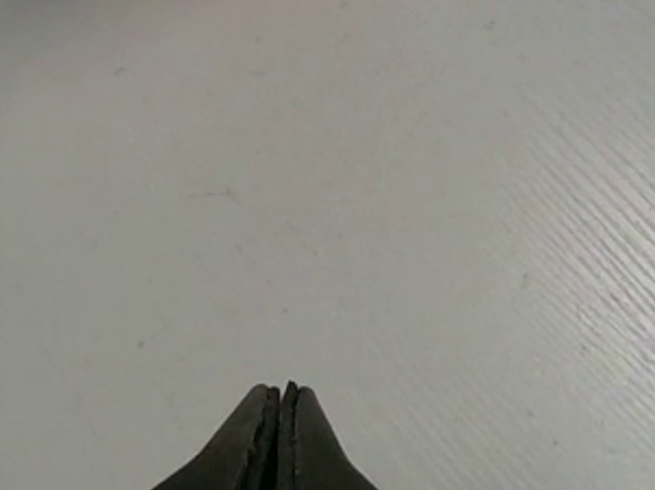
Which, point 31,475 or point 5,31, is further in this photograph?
point 5,31

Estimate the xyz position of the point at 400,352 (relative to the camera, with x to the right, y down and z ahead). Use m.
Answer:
(0.029, 0.043, 0.337)

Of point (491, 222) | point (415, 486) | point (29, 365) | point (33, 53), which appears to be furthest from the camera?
point (33, 53)

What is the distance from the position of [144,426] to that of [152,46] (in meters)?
0.191

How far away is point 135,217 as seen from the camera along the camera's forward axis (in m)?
0.406

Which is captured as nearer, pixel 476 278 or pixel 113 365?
pixel 476 278

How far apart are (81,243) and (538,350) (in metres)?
0.226

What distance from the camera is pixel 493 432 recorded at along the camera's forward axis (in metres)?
0.313

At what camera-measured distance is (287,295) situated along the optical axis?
1.191 feet

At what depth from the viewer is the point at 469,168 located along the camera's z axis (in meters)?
0.350

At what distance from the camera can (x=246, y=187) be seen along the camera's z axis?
388 mm

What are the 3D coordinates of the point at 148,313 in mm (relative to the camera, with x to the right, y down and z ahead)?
(-82, 32, 387)

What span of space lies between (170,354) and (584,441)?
18.0 centimetres

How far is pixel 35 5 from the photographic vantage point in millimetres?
476

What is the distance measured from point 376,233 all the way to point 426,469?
0.099m

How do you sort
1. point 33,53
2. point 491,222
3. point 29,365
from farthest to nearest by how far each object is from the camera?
point 33,53, point 29,365, point 491,222

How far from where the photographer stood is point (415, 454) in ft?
1.056

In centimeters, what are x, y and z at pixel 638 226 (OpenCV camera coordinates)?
(11.5, -0.6, 31.7)

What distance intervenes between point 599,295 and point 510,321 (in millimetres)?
34

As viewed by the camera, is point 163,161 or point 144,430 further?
point 163,161

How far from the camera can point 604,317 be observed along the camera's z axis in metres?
0.311

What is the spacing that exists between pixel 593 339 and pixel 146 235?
0.681 feet

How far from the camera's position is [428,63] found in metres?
0.372
